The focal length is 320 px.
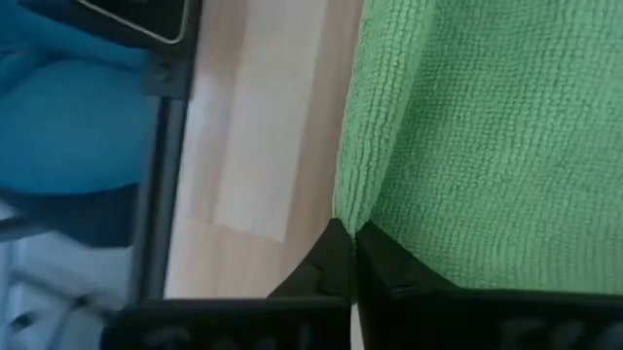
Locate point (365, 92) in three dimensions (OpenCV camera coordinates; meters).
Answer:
(0.017, -0.027, 0.103)

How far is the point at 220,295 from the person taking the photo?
13.5 cm

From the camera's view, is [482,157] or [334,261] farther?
[482,157]

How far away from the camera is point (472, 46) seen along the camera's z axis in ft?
0.34

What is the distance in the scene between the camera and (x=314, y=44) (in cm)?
11.5

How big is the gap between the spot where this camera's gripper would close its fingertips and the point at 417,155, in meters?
0.04

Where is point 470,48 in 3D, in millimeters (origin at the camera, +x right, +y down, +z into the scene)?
(52, -42, 103)

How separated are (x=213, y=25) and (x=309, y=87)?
0.05m

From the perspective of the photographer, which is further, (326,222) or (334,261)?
(326,222)

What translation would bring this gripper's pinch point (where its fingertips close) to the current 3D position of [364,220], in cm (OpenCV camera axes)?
(0.7, -0.4, -0.3)

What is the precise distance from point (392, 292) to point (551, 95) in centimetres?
8.2

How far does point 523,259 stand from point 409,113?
0.06m

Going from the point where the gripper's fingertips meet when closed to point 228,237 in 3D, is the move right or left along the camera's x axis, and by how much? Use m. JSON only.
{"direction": "left", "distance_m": 0.046}

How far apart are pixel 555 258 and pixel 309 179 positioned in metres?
0.09

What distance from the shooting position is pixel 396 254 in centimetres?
7.7

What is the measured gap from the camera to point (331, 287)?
62 mm

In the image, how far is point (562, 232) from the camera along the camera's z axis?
0.327 ft

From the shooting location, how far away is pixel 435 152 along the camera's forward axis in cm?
10.8

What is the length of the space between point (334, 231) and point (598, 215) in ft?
0.27

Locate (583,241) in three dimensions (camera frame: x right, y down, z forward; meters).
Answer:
(0.084, 0.020, 0.098)

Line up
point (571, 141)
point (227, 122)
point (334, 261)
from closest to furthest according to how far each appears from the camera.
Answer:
point (334, 261), point (571, 141), point (227, 122)

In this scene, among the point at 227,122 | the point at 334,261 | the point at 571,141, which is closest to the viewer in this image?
the point at 334,261

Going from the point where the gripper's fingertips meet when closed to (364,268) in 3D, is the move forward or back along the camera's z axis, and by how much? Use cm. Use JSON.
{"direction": "back", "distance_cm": 3.0}

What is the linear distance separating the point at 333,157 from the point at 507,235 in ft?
0.21

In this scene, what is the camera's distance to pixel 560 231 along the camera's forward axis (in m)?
0.10

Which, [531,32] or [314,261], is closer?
[314,261]

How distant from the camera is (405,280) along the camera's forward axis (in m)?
0.06
